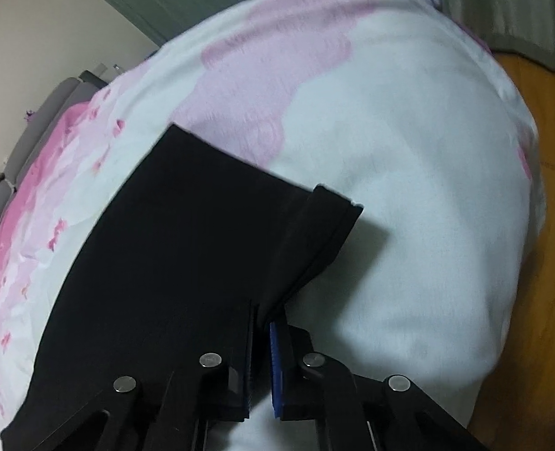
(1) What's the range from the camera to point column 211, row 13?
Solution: Around 124 cm.
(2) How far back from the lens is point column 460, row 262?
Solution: It's roughly 10 cm from the lens.
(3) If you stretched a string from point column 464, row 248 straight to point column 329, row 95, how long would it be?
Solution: They're about 11 cm apart.
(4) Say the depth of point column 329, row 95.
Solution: I'd estimate 15 cm.
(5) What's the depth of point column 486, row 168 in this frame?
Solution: It's roughly 11 cm from the lens.
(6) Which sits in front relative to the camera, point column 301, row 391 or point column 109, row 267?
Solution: Pretty sure it's point column 301, row 391.
